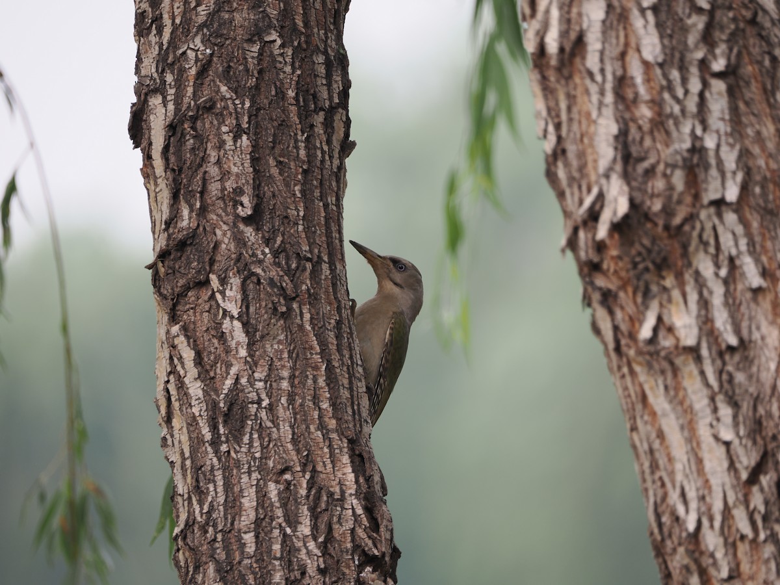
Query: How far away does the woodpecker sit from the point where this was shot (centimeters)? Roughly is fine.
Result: 120
